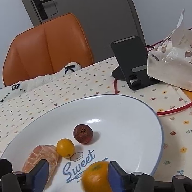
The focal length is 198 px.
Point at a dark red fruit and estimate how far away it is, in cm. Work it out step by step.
Location: (83, 133)
Edge pixels: (75, 126), (90, 141)
Span in pixels = √((90 − 75)² + (141 − 126)²) = 21 px
Physical span ≈ 2.8 cm
Distance from the camera = focal length × physical span ÷ span in pixels = 198 × 2.8 ÷ 21 = 26.4 cm
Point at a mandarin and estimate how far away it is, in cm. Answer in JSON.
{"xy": [97, 181], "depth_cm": 16.8}
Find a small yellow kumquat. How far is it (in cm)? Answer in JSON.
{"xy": [65, 148], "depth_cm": 24.5}
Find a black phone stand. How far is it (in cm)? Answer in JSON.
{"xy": [132, 62], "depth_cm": 35.4}
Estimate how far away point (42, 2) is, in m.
1.433
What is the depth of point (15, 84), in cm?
84.1
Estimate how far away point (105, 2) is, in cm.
147.3
